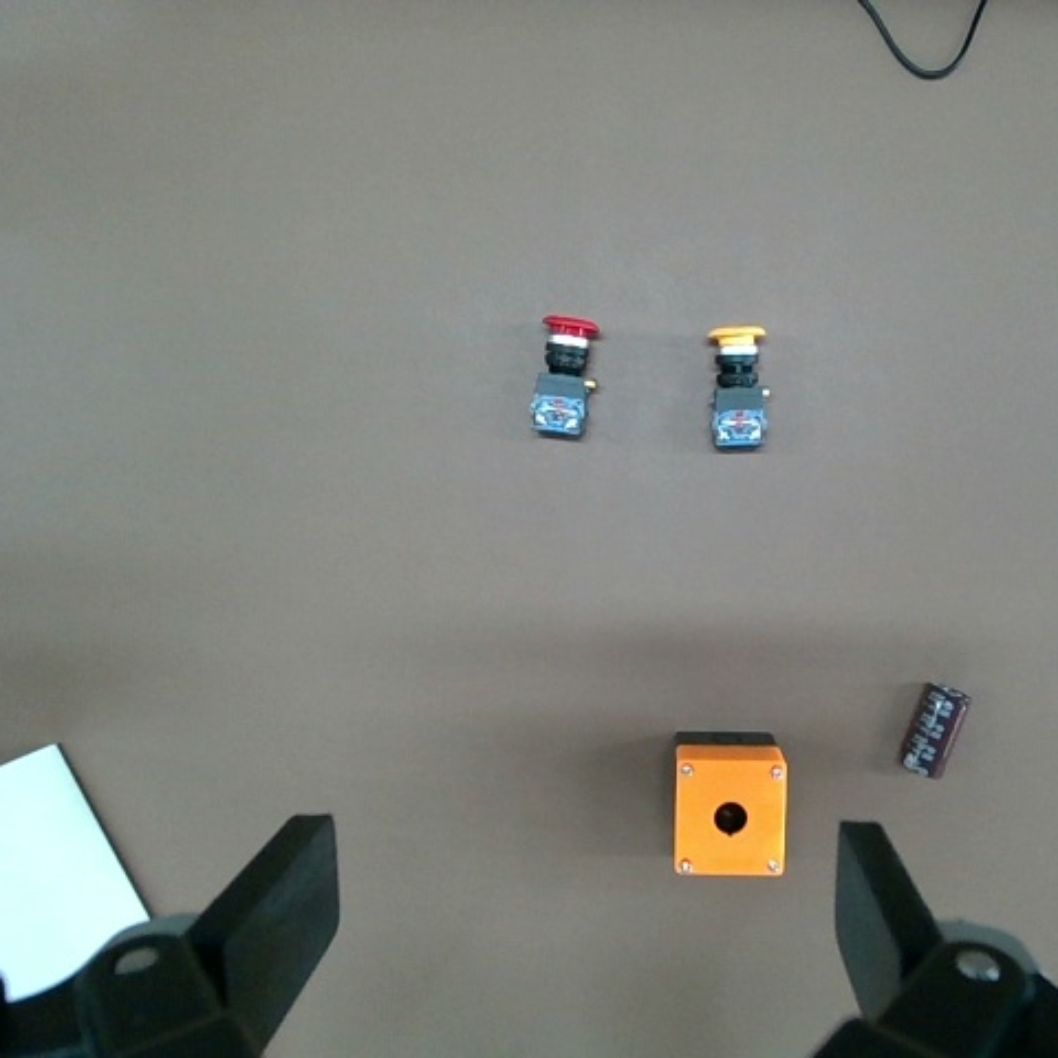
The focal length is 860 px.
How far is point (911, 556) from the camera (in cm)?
60.9
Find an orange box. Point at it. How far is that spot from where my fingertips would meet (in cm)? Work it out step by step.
Where the fingertips would meet: at (595, 842), depth ≈ 16.4 cm
Orange box: at (730, 772), depth ≈ 56.1 cm
Forward = object depth − fingertip depth = 56.1 − 16.4 = 39.7 cm
Right of the fingertips ≈ 6.3 cm
Down from the fingertips ≈ 9.8 cm
Distance = √(forward² + right² + down²) = √(39.7² + 6.3² + 9.8²) = 41.4 cm
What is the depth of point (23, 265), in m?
0.599
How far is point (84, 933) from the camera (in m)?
0.577
